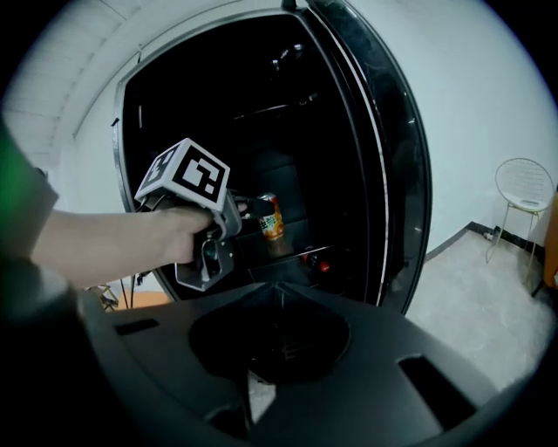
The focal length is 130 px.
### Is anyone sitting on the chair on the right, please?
No, the chair is empty.

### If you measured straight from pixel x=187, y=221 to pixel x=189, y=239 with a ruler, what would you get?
approx. 2.1 cm

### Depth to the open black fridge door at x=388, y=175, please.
approx. 11.1 cm

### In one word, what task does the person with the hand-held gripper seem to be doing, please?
Grasping

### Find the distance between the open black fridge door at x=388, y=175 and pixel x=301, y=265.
approx. 40.8 cm

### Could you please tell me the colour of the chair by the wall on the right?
White with gold-coloured legs

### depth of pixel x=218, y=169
approx. 13.8 cm

